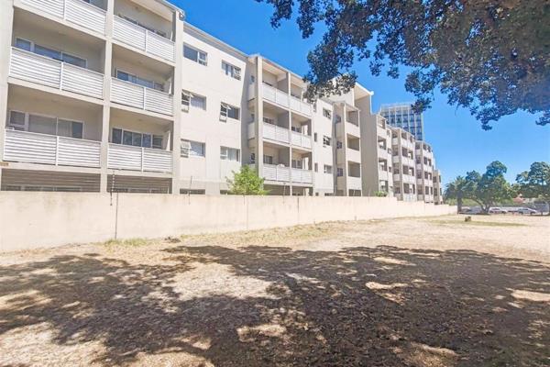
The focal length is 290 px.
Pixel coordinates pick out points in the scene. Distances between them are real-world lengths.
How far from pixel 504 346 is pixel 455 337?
1.71 ft

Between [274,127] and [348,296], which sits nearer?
[348,296]

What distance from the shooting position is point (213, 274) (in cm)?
721

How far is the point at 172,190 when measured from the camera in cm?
1603

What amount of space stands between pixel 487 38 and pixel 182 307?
326 inches

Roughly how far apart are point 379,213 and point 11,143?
88.5ft

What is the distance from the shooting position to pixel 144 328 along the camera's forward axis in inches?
161

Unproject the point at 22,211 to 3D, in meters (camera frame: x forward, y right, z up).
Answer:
(9.21, -8.01, -0.89)

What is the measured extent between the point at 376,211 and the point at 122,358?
27.3m

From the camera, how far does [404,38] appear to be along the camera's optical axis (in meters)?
7.67

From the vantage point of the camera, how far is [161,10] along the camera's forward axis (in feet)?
54.5

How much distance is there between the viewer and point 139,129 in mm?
16344

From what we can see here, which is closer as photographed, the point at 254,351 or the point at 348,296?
the point at 254,351

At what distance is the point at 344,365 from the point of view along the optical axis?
3.17 metres

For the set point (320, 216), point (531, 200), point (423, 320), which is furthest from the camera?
point (531, 200)

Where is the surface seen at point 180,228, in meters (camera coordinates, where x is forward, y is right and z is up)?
(13.23, -4.32, -2.07)

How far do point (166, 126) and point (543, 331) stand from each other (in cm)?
1715

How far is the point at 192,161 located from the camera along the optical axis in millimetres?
18219

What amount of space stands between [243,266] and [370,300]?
3.87 meters

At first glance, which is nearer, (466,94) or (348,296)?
(348,296)

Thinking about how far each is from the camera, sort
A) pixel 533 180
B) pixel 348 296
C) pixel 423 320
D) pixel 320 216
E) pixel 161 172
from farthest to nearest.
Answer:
pixel 533 180 > pixel 320 216 > pixel 161 172 > pixel 348 296 > pixel 423 320

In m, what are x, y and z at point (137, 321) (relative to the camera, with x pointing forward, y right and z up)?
(4.34, -2.06, -2.06)

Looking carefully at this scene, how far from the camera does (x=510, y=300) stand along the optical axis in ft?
17.5
